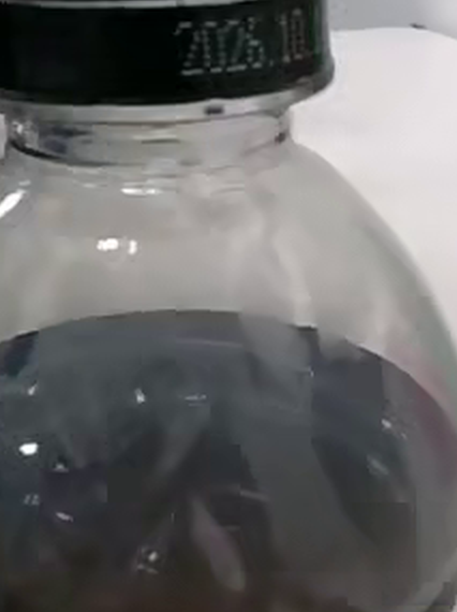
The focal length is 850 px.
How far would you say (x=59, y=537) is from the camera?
0.256 feet

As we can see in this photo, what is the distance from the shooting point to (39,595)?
0.257ft

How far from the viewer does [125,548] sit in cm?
7.7

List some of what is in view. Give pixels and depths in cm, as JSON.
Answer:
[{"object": "PET bottle", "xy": [166, 492], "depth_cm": 7.8}]

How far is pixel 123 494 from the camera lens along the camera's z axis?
0.255 ft

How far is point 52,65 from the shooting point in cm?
8.0

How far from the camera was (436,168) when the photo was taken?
0.550 meters
